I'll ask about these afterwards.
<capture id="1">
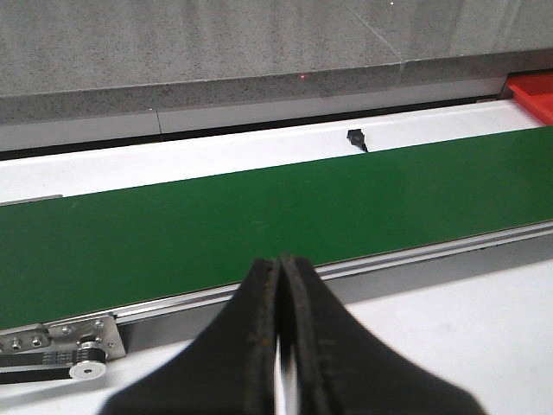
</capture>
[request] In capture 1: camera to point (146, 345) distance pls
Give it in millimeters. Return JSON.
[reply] {"value_mm": 399}
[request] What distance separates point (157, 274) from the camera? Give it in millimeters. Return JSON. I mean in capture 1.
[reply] {"value_mm": 374}
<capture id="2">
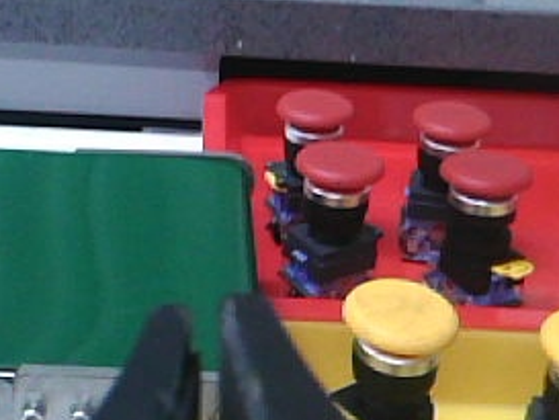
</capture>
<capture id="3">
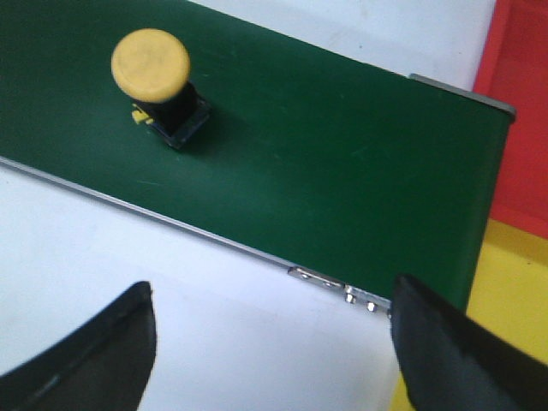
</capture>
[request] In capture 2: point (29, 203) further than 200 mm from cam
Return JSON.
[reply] {"value": true}
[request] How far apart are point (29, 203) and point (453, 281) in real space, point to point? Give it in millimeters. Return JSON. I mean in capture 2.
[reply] {"value_mm": 186}
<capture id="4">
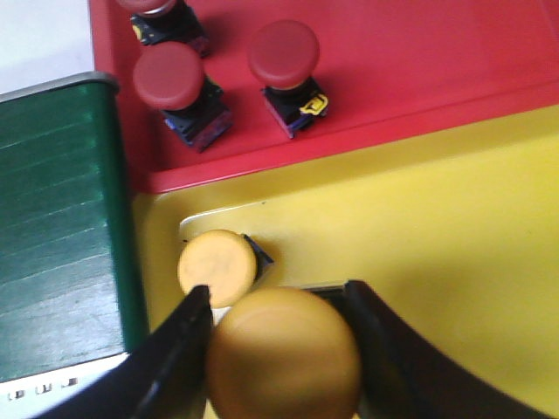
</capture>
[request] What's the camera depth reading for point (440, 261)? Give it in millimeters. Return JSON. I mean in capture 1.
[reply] {"value_mm": 477}
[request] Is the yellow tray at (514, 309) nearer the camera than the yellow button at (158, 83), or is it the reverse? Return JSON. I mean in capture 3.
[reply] {"value": "yellow button"}
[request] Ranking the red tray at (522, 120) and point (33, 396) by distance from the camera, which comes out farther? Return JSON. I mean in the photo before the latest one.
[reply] {"value": "red tray at (522, 120)"}
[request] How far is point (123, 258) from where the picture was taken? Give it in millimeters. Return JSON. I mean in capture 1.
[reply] {"value_mm": 386}
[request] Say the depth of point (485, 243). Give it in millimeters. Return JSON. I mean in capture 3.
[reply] {"value_mm": 336}
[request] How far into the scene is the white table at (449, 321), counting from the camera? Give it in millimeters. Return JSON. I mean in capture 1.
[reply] {"value_mm": 424}
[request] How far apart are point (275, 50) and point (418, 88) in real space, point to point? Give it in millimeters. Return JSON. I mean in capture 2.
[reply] {"value_mm": 94}
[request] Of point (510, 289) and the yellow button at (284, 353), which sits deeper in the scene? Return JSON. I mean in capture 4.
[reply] {"value": "point (510, 289)"}
